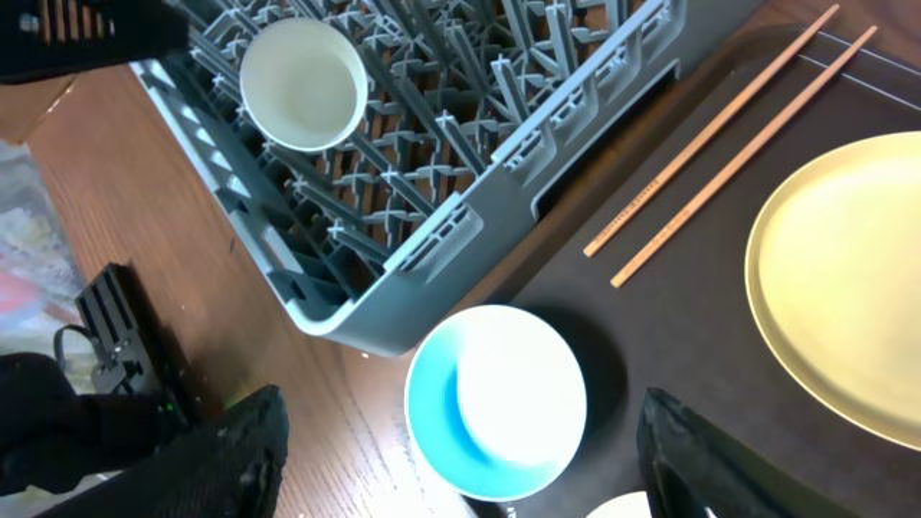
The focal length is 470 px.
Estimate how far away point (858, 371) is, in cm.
26.9
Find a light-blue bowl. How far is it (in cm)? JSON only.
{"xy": [497, 396], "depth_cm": 33.8}
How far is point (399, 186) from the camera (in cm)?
32.3
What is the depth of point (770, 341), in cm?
27.8
